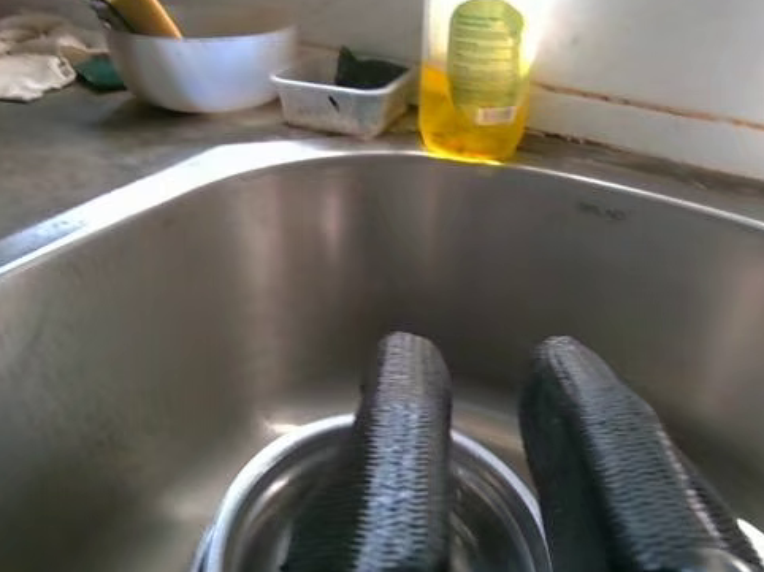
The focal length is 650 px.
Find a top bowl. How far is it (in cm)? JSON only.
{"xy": [214, 70], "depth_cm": 41.9}
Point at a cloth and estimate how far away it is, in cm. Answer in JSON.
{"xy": [21, 56], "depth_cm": 53.1}
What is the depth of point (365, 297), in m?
0.422
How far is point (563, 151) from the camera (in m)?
0.425
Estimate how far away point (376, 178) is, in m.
0.410
